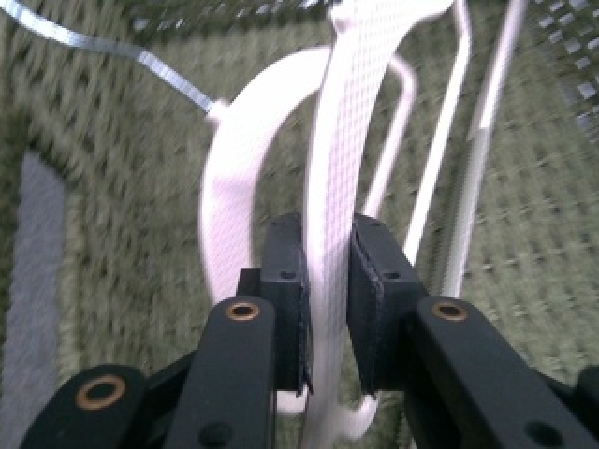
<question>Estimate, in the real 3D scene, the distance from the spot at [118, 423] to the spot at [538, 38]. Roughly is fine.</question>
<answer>I get 30 centimetres.</answer>
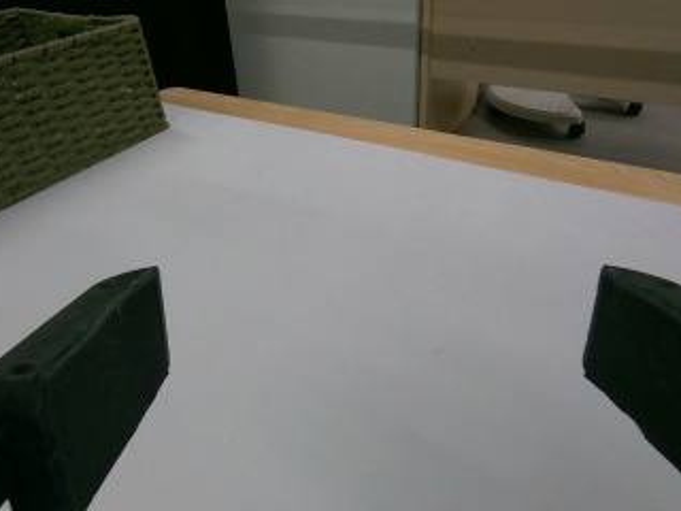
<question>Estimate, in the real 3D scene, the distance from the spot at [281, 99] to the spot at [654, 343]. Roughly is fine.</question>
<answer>I get 185 centimetres.</answer>
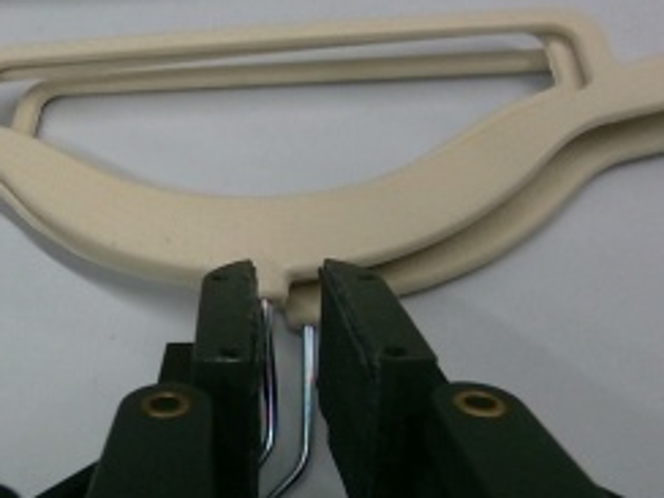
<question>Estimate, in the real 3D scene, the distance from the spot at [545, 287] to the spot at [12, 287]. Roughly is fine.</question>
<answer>I get 12 centimetres.</answer>
